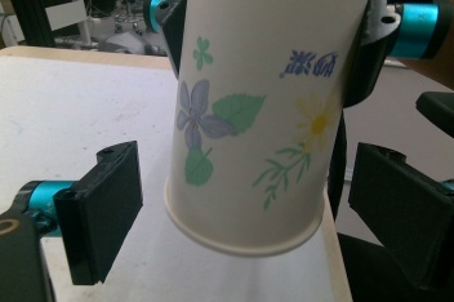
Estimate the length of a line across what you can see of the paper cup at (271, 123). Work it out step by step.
Actual size ≈ 5.1 cm
Endpoints: (176, 113), (336, 131)
Size in pixels = √((336 - 176)² + (131 - 113)²) = 161 px
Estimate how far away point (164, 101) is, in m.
0.371
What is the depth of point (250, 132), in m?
0.078
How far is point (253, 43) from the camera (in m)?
0.069
